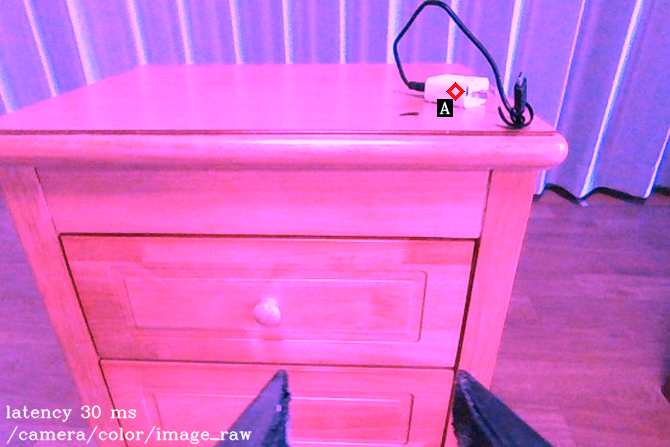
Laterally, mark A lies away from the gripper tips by 111 millimetres to the right.
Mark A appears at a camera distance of 435 millimetres.
